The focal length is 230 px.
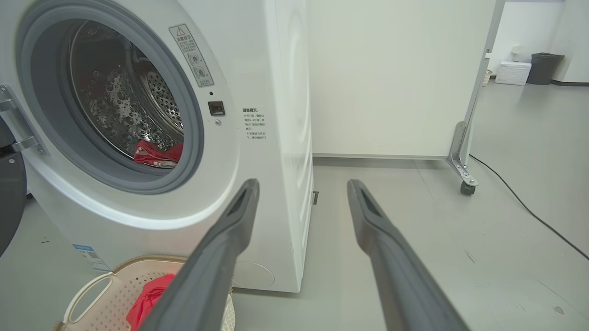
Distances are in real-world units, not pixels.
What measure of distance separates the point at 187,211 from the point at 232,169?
15.2 centimetres

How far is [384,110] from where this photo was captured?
2.808ft

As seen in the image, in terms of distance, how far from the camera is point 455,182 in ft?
2.92

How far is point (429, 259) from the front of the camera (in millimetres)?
606

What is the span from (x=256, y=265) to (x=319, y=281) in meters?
0.19

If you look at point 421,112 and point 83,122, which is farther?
point 421,112

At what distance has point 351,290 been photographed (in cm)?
55.0

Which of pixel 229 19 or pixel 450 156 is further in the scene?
pixel 450 156

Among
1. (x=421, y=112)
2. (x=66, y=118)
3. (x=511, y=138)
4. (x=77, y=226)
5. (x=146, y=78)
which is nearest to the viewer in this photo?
(x=66, y=118)

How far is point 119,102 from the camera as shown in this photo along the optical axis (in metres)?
0.62

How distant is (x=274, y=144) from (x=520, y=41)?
3929mm

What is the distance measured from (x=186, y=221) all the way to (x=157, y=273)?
0.18 m

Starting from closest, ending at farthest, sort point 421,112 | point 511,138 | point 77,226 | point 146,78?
point 77,226 < point 146,78 < point 421,112 < point 511,138

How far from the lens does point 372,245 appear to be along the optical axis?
0.272 feet

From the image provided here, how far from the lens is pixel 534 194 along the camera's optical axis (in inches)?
31.20

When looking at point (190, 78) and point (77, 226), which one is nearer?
point (190, 78)

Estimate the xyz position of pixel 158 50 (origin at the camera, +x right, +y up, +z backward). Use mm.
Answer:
(-183, 180, -299)

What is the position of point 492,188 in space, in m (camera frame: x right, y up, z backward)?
(0.771, -0.022, -0.844)

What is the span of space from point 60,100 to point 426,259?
0.90 metres

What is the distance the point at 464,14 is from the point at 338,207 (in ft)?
2.40

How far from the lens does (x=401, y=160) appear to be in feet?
3.54

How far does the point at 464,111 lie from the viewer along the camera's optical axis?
81.0 cm

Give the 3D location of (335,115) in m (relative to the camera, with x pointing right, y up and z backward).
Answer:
(0.169, 0.272, -0.899)
